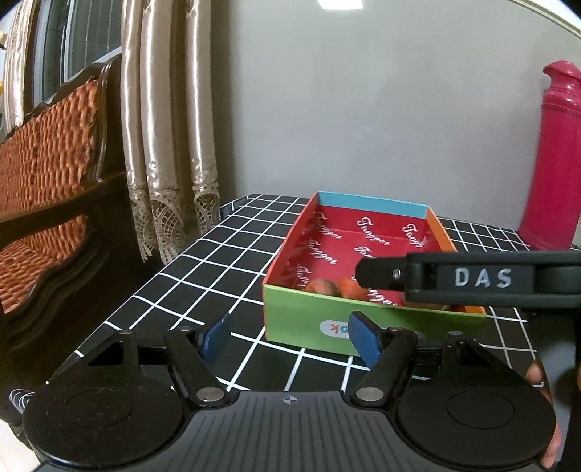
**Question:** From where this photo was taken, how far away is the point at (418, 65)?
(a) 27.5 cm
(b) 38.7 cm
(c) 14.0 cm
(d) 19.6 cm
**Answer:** b

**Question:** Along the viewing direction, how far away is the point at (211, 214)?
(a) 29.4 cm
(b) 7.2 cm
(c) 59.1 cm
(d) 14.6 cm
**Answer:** c

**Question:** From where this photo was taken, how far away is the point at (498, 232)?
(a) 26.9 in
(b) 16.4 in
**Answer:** b

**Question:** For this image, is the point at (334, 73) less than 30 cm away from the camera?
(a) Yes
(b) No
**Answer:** b

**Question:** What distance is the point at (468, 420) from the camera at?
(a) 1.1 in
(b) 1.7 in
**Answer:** b

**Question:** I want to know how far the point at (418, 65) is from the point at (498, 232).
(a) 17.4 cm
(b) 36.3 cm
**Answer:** b

